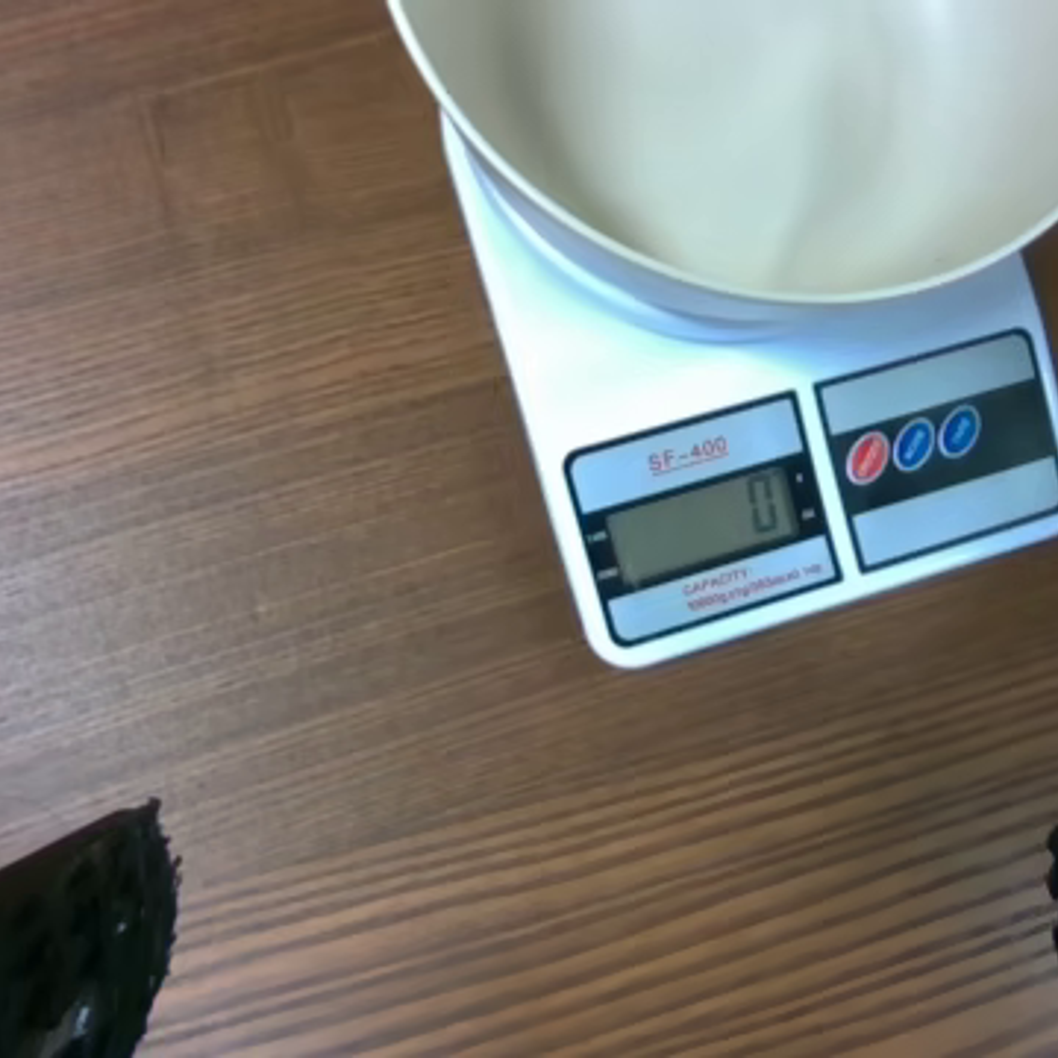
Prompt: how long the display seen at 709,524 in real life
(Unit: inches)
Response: 2.0 inches.

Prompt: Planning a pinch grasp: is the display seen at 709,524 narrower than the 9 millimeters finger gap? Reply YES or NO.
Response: NO.

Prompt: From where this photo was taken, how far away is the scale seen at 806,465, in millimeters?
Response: 266 millimeters.

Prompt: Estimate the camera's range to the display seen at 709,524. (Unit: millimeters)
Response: 262 millimeters.

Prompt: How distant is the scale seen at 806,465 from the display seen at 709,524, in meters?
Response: 0.032 meters.

